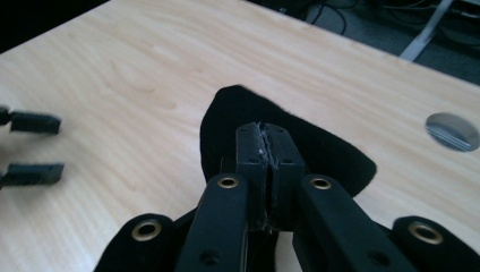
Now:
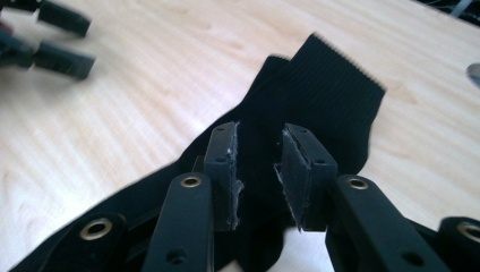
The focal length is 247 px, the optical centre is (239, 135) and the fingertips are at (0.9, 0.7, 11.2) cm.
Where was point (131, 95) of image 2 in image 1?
[101, 195]
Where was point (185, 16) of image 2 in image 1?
[151, 96]
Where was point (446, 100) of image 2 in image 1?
[406, 161]
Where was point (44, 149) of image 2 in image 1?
[18, 267]
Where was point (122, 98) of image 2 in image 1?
[93, 198]
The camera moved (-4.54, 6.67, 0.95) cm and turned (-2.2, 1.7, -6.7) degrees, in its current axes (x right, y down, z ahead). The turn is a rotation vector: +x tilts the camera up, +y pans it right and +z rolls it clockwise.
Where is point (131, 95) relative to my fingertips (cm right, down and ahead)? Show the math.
Match in image 1: (101, 195)
Lens distortion: small
Without the rotation = (101, 195) rotated by (2.2, -1.7, 6.7) degrees = (87, 169)
Disparity in y = 169 - 95 = 74 px
Pixels from centre = 169 - 135 = 34 px
Depth = (focal length * move down - pixels from centre * move ahead) / disparity = (247 * 6.67 - 34 * 0.95) / 74 = (1647.49 - 32.3) / 74 = 1615.19 / 74 = 21.8 cm
Right of the camera = (x - centre x) * depth / focal length = (131 - 239) * 21.8 / 247 = -9.5 cm
Down from the camera = (y - centre y) * depth / focal length = (95 - 135) * 21.8 / 247 = -3.5 cm
Offset = (right, down, depth) - fingertips = (-9.5, -3.5, 21.8) - (0.9, 0.7, 11.2) = (-10.4, -4.2, 10.6) cm
Between the fingers? no
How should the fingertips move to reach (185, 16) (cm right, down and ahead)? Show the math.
Match in image 1: (151, 96)
Lens distortion: small
Without the rotation = (151, 96) rotated by (2.2, -1.7, 6.7) degrees = (148, 75)
Disparity in y = 75 - 16 = 59 px
Pixels from centre = 75 - 135 = -60 px
Depth = (focal length * move down - pixels from centre * move ahead) / disparity = (247 * 6.67 - (-60) * 0.95) / 59 = (1647.49 - (-57)) / 59 = 1704.49 / 59 = 28.9 cm
Right of the camera = (x - centre x) * depth / focal length = (185 - 239) * 28.9 / 247 = -6.3 cm
Down from the camera = (y - centre y) * depth / focal length = (16 - 135) * 28.9 / 247 = -13.9 cm
Offset = (right, down, depth) - fingertips = (-6.3, -13.9, 28.9) - (0.9, 0.7, 11.2) = (-7.2, -14.6, 17.7) cm
Between the fingers? no
